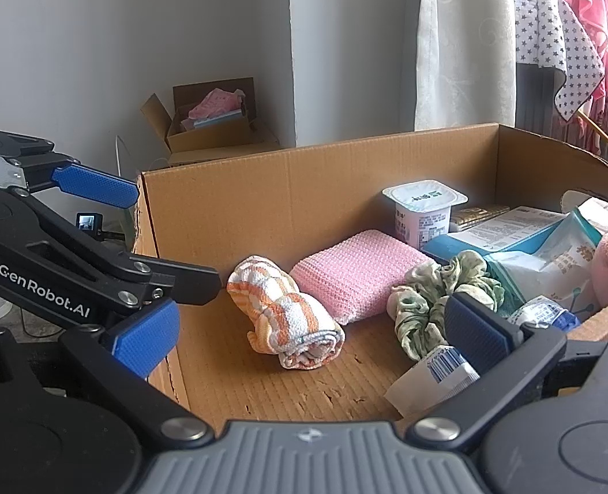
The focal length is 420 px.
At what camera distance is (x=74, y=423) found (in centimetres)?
5.8

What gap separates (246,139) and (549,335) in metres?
1.003

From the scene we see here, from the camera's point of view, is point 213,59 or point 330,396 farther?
point 213,59

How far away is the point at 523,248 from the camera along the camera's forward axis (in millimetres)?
334

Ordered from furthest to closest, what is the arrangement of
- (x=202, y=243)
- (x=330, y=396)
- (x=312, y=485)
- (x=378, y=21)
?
(x=378, y=21) > (x=202, y=243) > (x=330, y=396) > (x=312, y=485)

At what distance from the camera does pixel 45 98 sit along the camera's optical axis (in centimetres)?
94.0

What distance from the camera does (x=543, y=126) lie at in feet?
3.460

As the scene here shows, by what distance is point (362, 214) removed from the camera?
405 mm

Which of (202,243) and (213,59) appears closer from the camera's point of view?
(202,243)

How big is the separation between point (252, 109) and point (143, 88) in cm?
31.7

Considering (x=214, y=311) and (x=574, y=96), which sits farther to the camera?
(x=574, y=96)

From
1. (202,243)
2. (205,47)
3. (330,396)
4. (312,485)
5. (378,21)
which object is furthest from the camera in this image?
(205,47)

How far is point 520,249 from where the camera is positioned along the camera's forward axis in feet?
1.095

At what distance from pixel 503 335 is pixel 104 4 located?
113.3cm

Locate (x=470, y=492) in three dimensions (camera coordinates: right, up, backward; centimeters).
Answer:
(2.2, -3.4, -4.8)

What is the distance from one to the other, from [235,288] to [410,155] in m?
0.209

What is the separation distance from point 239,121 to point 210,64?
18.3 cm

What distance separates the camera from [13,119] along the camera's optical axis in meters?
0.937

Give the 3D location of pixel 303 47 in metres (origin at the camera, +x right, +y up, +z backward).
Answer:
(-0.002, 0.409, -0.814)

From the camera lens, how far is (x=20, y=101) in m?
0.921

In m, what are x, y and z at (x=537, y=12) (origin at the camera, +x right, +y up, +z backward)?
(0.598, 0.583, -0.852)

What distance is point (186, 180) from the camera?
0.326 meters

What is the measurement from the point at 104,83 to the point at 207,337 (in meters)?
0.913
